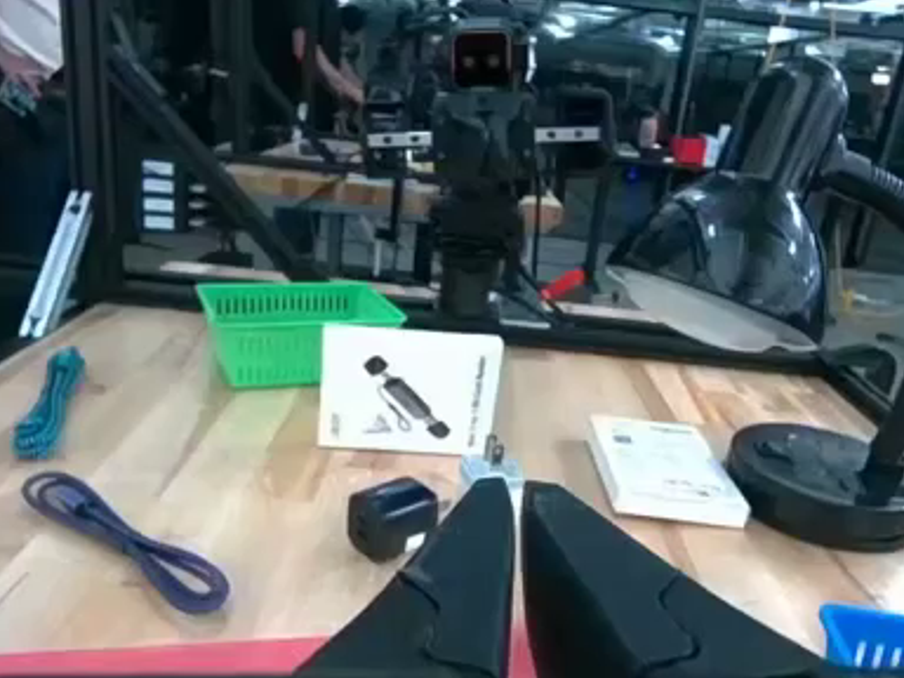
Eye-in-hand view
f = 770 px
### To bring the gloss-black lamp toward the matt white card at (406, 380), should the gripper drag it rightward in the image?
no

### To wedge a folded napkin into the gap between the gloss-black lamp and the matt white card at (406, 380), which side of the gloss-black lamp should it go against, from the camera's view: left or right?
left

